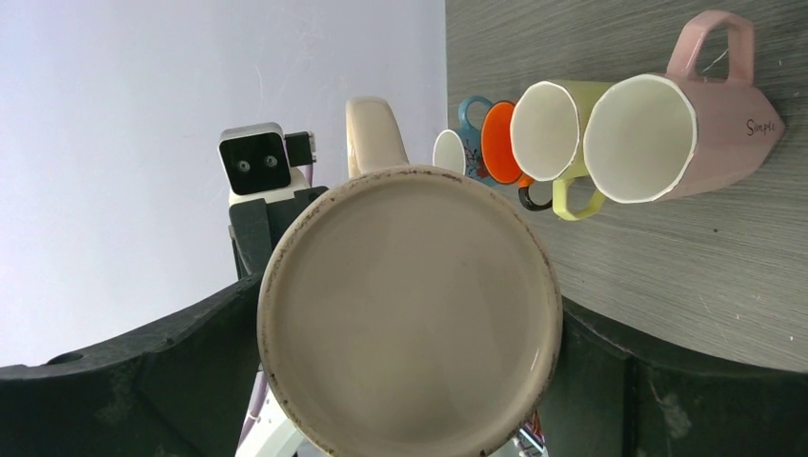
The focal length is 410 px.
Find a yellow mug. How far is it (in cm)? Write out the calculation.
Location: (556, 102)
Edge pixels: (555, 212), (563, 80)
Size in the image = sqrt((563 - 555)^2 + (212 - 80)^2) = 132 px
Physical size: about 10.8 cm
Distance = focal length * physical size / size in the image = 410 * 10.8 / 132 = 33.5 cm
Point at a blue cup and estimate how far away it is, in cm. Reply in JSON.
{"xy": [455, 151], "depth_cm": 50.0}
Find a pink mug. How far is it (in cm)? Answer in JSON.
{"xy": [717, 121], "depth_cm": 23.9}
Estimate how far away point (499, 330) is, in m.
0.101
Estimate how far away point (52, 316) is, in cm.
62.9
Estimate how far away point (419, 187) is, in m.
0.101
